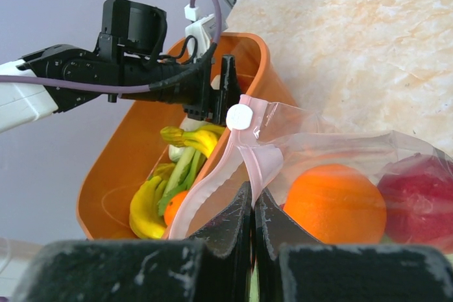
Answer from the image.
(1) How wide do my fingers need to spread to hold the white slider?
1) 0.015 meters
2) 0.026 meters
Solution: 1
